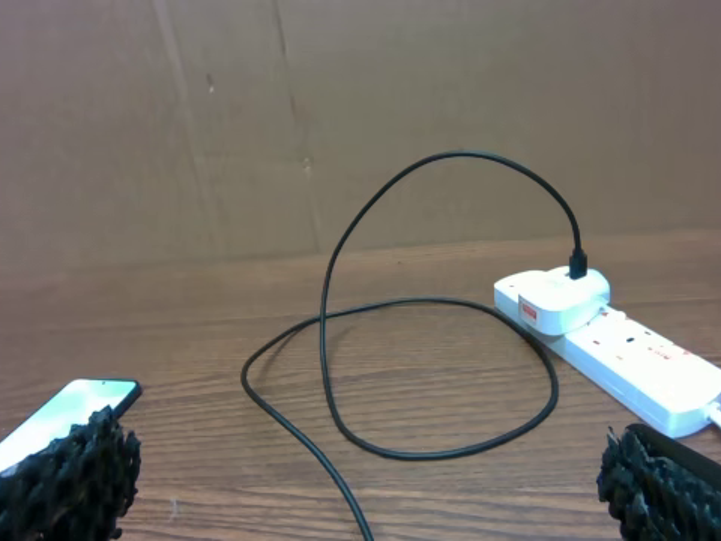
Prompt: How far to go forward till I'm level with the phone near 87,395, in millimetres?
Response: 258 mm.

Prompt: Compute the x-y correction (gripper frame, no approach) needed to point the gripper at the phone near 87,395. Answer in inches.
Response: Left 10.0 in, down 7.9 in.

